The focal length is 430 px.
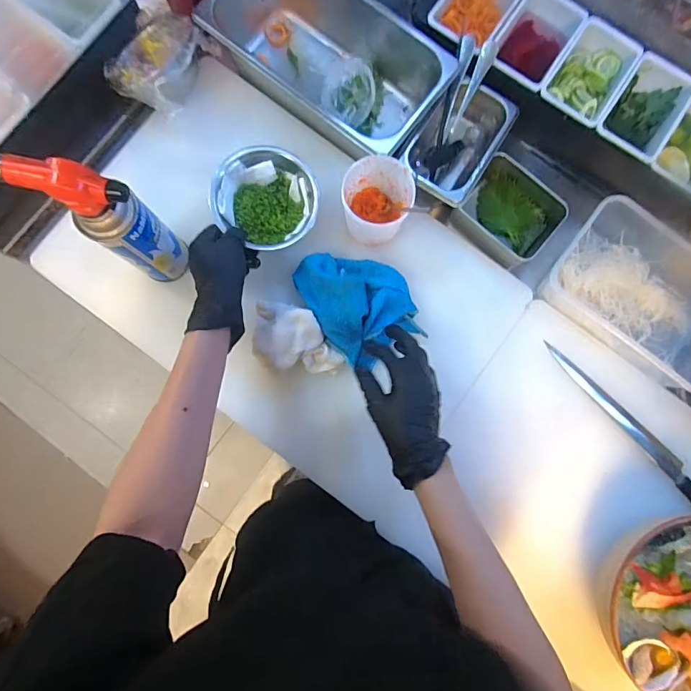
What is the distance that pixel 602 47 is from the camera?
24.92 inches

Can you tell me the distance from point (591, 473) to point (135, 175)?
0.790 m

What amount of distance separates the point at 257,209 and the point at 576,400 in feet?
1.733

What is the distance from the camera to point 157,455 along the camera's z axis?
16.06 inches

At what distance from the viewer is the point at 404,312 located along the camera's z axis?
1.876ft

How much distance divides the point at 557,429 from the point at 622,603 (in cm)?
22.6

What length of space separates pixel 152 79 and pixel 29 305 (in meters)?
1.577

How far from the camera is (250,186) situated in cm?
59.0

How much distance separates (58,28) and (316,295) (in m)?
0.497

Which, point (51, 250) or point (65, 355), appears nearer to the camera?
point (51, 250)

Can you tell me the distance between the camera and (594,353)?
2.025ft

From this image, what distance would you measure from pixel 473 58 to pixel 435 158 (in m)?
0.132

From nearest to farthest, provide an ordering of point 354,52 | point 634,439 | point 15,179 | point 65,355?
point 15,179, point 634,439, point 354,52, point 65,355

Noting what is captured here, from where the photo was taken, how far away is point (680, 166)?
597mm

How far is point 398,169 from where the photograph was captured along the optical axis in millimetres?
546

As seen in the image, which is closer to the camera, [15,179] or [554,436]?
[15,179]

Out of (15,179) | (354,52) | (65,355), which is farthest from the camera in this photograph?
(65,355)

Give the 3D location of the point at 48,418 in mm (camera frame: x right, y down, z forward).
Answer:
(-1286, 317, 1870)

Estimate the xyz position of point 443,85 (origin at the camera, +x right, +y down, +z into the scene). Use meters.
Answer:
(0.132, -0.348, 0.582)

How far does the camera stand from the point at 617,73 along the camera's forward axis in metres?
0.630

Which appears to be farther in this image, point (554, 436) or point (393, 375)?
point (554, 436)

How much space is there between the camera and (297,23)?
0.687 metres

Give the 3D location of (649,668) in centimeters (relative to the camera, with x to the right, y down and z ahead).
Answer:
(35.0, 37.1, 47.9)
